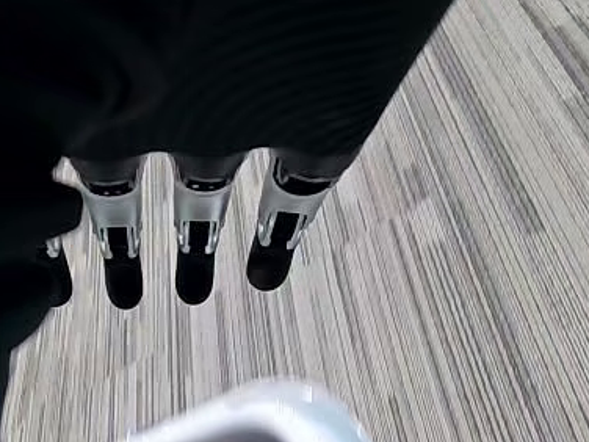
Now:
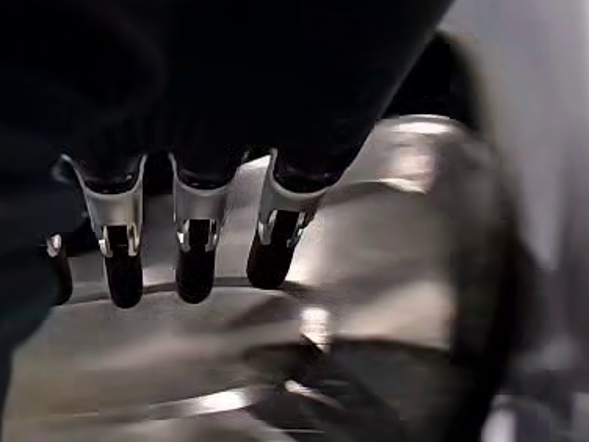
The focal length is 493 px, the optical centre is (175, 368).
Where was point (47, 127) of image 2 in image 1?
on the gripper
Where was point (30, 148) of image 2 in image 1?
on the gripper
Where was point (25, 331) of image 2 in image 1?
on the gripper
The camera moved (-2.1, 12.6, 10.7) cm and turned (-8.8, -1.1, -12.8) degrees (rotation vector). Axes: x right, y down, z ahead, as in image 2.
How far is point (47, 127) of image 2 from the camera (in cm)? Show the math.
Match in image 1: it moves with the camera, so can't triangulate
Depth by eye ~ 5.6 cm
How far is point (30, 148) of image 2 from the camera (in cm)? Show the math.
Match in image 1: it moves with the camera, so can't triangulate
Depth by eye ~ 5.7 cm
